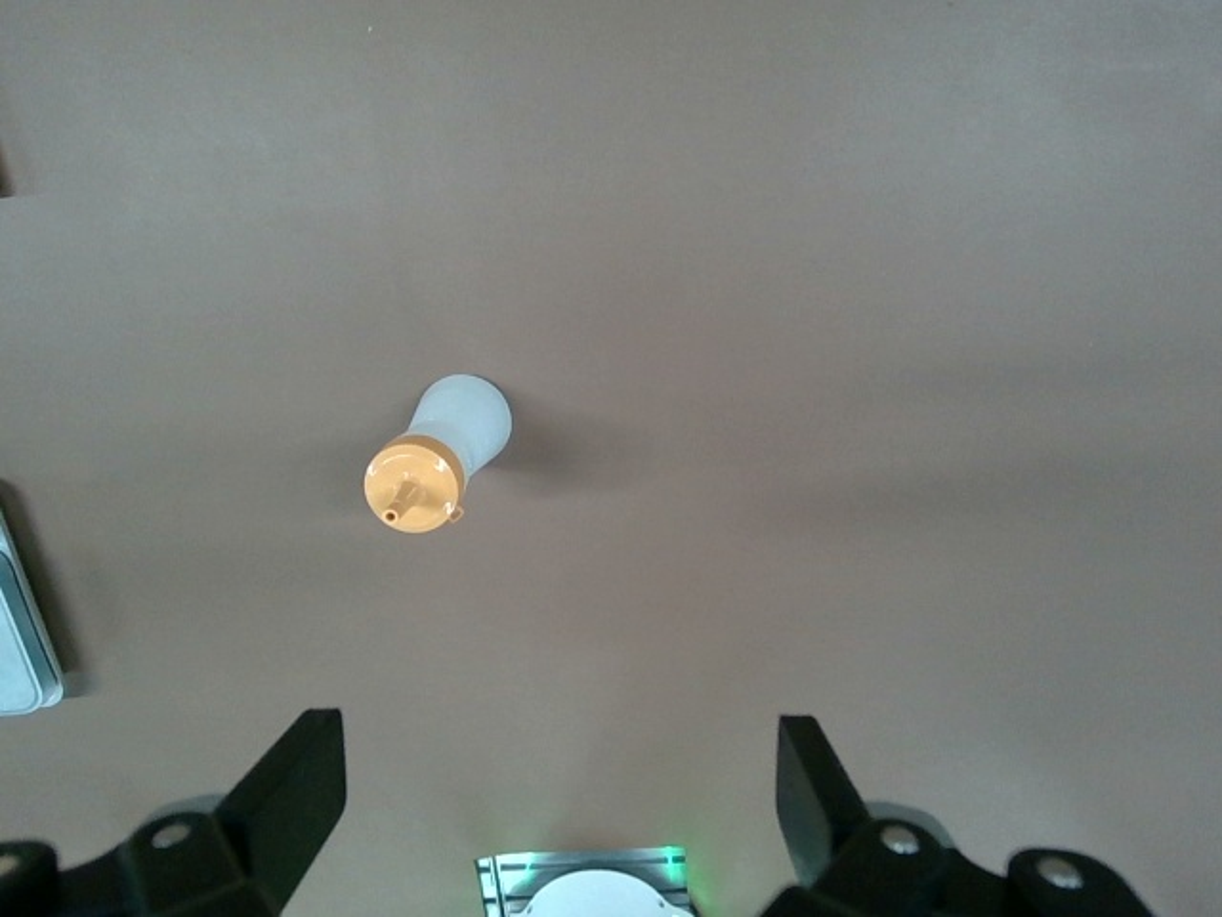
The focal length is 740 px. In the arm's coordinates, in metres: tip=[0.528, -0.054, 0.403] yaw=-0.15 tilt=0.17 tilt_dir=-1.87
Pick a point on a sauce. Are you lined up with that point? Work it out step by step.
Sauce: at (436, 457)
Spot straight below the gripper: (609, 391)
Offset right in the picture ≈ -0.092 m
Offset up in the picture ≈ -0.007 m
Picture right, in the arm's axes = (cos(yaw), sin(yaw)) = (cos(-0.15), sin(-0.15)) = (0.989, -0.149)
Picture up, in the arm's axes = (-sin(yaw), cos(yaw)) = (0.149, 0.989)
Move = offset right × picture right + offset up × picture up = -0.092 × (0.989, -0.149) + (-0.007) × (0.149, 0.989) = (-0.092, 0.007) m
Target = tip + move = (0.528, -0.054) + (-0.092, 0.007) = (0.436, -0.047) m
Distance to move = √((-0.092)² + 0.007²) = 0.092 m
Lined up (within 0.02 m)? 0.092 ≥ 0.02, so no
